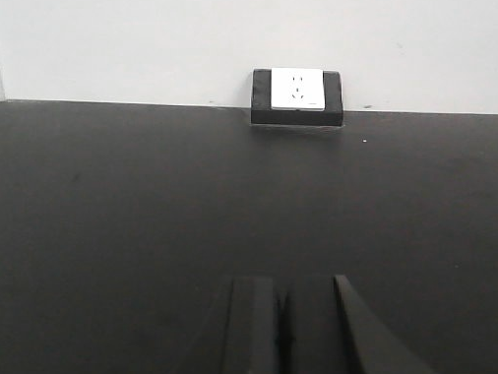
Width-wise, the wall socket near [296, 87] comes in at 8.6 cm.
